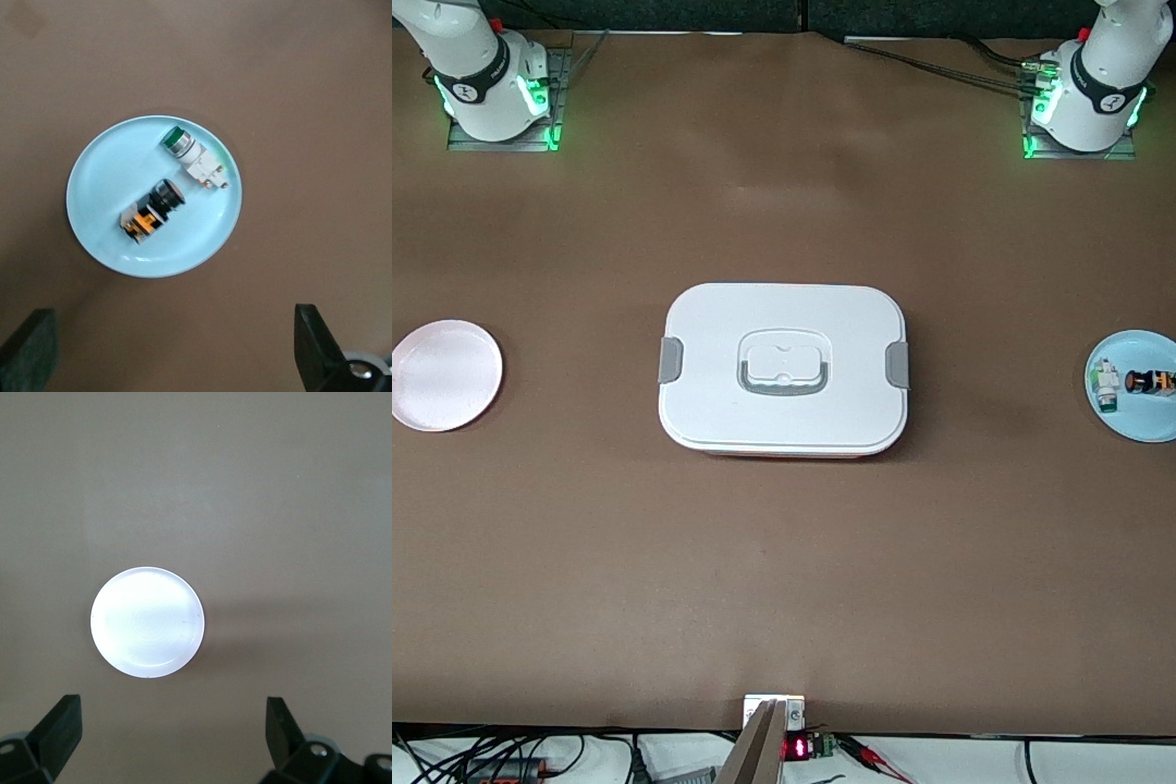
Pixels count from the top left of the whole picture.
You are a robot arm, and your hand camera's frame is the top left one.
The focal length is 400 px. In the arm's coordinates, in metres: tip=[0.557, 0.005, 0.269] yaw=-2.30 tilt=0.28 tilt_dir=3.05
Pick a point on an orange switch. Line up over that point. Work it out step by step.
Orange switch: pixel (151, 211)
Going straight down, the gripper lands at: (149, 142)
Gap right in the image ≈ -0.003 m
Gap up in the image ≈ -0.064 m
Image right, in the arm's axes = (cos(yaw), sin(yaw)) = (cos(-2.30), sin(-2.30)) = (-0.666, -0.746)
Image up, in the arm's axes = (-sin(yaw), cos(yaw)) = (0.746, -0.666)
Move = gap right · image right + gap up · image up = -0.003 · (-0.666, -0.746) + (-0.064) · (0.746, -0.666) = (-0.046, 0.045) m
Goal = tip + move = (0.557, 0.005) + (-0.046, 0.045) = (0.511, 0.050) m
Length of the move = √((-0.046)² + 0.045²) = 0.064 m
Lined up already (within 0.02 m)? 0.064 ≥ 0.02, so no
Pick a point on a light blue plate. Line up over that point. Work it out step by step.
Light blue plate: pixel (97, 209)
Going straight down, the gripper lands at: (149, 142)
Gap right in the image ≈ -0.059 m
Gap up in the image ≈ -0.072 m
Image right, in the arm's axes = (cos(yaw), sin(yaw)) = (cos(-2.30), sin(-2.30)) = (-0.666, -0.746)
Image up, in the arm's axes = (-sin(yaw), cos(yaw)) = (0.746, -0.666)
Move = gap right · image right + gap up · image up = -0.059 · (-0.666, -0.746) + (-0.072) · (0.746, -0.666) = (-0.014, 0.092) m
Goal = tip + move = (0.557, 0.005) + (-0.014, 0.092) = (0.543, 0.097) m
Length of the move = √((-0.014)² + 0.092²) = 0.093 m
Lined up already (within 0.02 m)? 0.093 ≥ 0.02, so no
